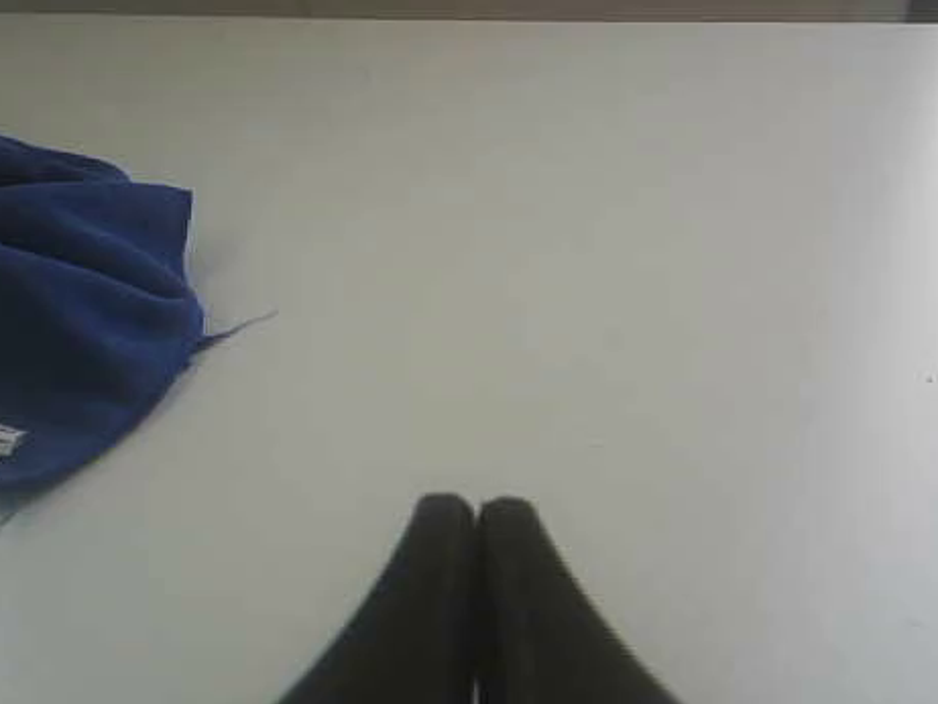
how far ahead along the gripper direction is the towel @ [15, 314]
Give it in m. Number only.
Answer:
0.251
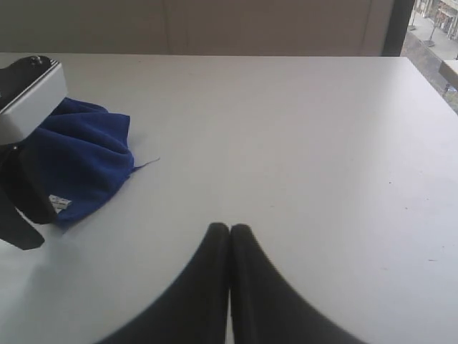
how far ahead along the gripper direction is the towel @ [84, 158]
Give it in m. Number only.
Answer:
0.239
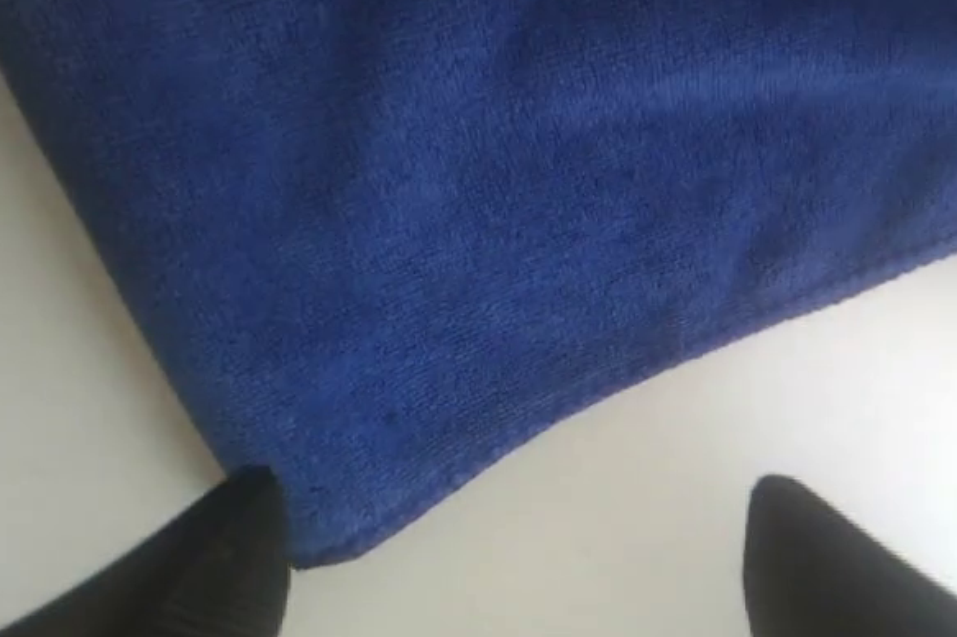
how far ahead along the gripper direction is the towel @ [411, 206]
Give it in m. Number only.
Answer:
0.055
